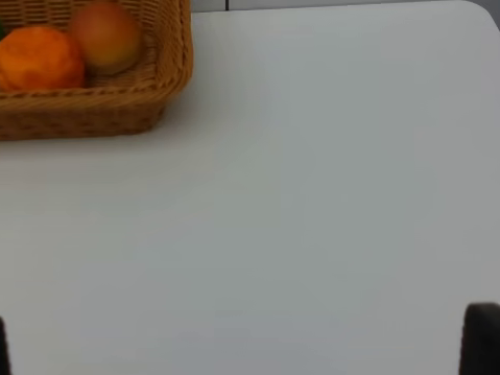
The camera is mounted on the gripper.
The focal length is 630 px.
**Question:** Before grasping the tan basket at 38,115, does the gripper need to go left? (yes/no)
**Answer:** yes

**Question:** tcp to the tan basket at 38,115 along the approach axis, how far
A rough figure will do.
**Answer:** 16 inches

